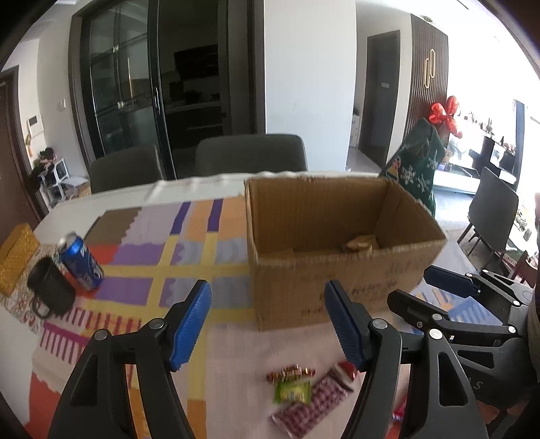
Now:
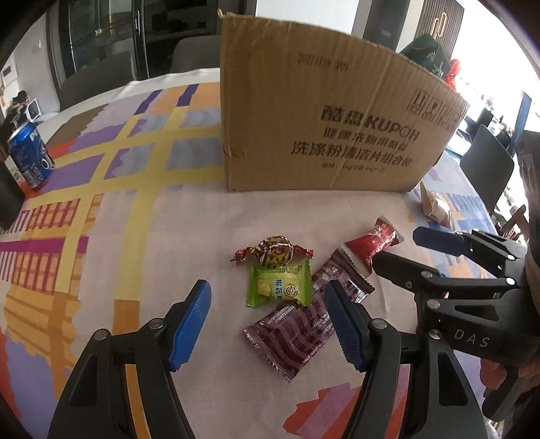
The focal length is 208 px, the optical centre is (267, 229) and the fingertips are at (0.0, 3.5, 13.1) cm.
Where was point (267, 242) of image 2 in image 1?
[286, 369]
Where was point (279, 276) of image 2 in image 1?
[293, 389]
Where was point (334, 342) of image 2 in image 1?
[326, 422]
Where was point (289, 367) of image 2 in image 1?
[298, 435]
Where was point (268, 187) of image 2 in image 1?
[287, 326]
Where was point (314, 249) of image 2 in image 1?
[316, 370]
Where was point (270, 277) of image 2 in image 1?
[287, 390]
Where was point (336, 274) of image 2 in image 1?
[329, 383]
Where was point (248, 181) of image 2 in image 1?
[272, 321]
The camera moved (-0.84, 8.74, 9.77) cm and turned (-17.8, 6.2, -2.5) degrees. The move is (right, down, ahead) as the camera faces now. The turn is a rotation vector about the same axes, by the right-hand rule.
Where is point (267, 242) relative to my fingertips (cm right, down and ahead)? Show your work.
Same point in image 1: (286, 369)
Lens distortion: too large to triangulate
Depth by eye ≈ 14.9 cm
Right of the camera = (x − centre x) × depth / focal length = (267 − 267) × 14.9 / 208 = 0.0 cm
Down from the camera = (y − centre y) × depth / focal length = (242 − 229) × 14.9 / 208 = 0.9 cm
From the fingertips = (right, down, depth) − fingertips = (0.0, 0.9, 14.9) − (0.0, 3.5, 13.1) = (0.0, -2.6, 1.8) cm
Between the fingers? no
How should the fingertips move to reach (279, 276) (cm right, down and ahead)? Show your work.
Same point in image 1: (293, 389)
Lens distortion: too large to triangulate
Depth by eye ≈ 13.6 cm
Right of the camera = (x − centre x) × depth / focal length = (279 − 267) × 13.6 / 208 = 0.8 cm
Down from the camera = (y − centre y) × depth / focal length = (276 − 229) × 13.6 / 208 = 3.1 cm
From the fingertips = (right, down, depth) − fingertips = (0.8, 3.1, 13.6) − (0.0, 3.5, 13.1) = (0.8, -0.4, 0.5) cm
Between the fingers? maybe
